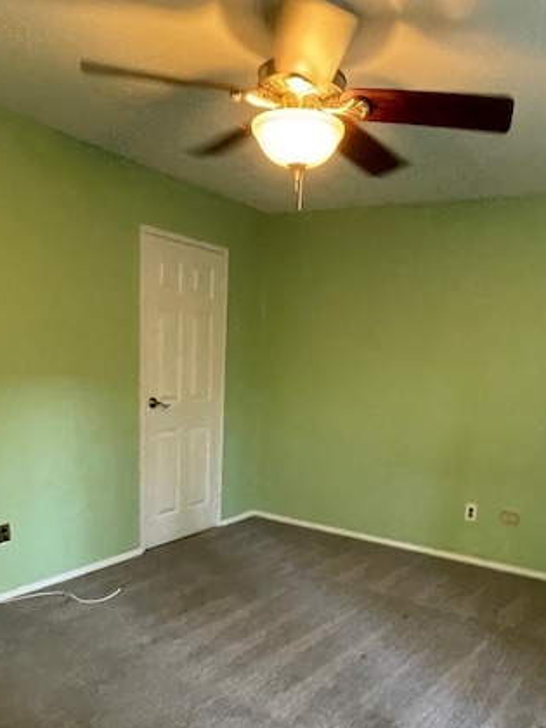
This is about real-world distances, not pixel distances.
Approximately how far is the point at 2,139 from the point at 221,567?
2.52 m

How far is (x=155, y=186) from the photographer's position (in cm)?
407

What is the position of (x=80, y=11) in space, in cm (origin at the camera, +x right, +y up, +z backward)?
(-60, 106, -231)

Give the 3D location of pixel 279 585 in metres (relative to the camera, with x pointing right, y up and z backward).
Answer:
(0.04, -1.34, -3.55)

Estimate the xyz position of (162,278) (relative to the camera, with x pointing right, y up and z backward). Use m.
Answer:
(-0.68, 0.48, -4.15)

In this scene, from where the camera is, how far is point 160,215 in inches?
162

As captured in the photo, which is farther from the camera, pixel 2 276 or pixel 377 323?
pixel 377 323

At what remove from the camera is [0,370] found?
325 cm

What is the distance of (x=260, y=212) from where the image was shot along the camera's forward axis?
16.3 ft

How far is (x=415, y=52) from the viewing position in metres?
2.37

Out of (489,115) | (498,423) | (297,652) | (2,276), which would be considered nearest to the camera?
(489,115)

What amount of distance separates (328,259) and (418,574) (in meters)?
2.33

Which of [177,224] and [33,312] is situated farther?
[177,224]

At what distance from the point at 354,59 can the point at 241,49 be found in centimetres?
39

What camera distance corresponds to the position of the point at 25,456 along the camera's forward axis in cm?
335

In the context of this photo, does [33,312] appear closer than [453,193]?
Yes

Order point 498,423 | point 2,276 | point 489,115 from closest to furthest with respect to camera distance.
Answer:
point 489,115, point 2,276, point 498,423

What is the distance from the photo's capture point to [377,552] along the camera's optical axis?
13.8ft

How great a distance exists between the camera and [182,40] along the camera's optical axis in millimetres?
2430

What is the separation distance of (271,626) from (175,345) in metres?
2.02

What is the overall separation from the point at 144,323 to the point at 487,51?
241 centimetres

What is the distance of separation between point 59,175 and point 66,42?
3.49 ft

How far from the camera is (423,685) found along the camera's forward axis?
8.00 feet
